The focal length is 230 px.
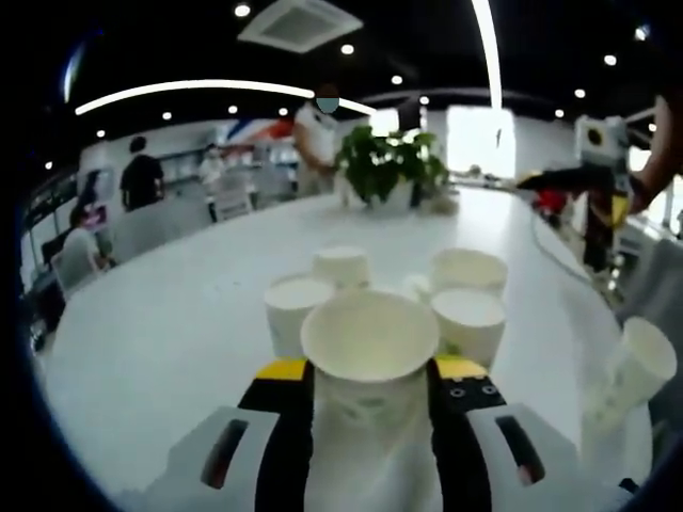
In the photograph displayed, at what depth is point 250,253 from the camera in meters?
0.452

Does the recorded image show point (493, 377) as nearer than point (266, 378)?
No

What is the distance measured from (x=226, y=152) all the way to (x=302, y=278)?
5444mm

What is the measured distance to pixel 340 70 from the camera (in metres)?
3.042

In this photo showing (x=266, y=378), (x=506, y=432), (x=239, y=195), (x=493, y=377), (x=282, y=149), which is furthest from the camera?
(x=282, y=149)

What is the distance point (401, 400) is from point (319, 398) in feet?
0.257

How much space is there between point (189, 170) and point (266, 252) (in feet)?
15.809

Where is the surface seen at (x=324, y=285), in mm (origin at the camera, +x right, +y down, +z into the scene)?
(-27, 16, 159)

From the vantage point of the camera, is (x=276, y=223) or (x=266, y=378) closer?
(x=266, y=378)

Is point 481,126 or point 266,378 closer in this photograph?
point 266,378

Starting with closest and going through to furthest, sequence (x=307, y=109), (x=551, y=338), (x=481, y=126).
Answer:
(x=551, y=338)
(x=307, y=109)
(x=481, y=126)

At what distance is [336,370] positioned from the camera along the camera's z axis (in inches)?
3.58

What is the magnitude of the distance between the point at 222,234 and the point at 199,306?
444 mm

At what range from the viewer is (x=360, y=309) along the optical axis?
0.411 feet

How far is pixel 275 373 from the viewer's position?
8.8cm

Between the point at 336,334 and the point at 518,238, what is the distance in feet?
1.897

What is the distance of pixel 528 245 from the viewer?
445 millimetres

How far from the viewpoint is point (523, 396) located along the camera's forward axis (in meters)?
0.129

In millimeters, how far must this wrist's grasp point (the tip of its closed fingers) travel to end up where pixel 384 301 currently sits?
32

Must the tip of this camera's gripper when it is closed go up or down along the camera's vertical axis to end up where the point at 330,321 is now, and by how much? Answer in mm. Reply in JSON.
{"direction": "up", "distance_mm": 19}

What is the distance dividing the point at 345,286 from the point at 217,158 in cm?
494.8

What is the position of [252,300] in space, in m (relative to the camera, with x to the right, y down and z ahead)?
(-0.153, 0.052, 0.283)

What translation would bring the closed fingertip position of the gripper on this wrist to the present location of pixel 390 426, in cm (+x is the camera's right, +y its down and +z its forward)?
(2.0, 6.1, 0.1)

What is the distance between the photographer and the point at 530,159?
138.73 inches

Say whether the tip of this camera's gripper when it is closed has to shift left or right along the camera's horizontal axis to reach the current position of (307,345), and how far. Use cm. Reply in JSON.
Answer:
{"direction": "left", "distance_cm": 2.4}

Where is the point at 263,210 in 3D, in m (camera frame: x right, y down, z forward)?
(-0.461, -0.236, 0.954)

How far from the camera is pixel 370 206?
0.788m
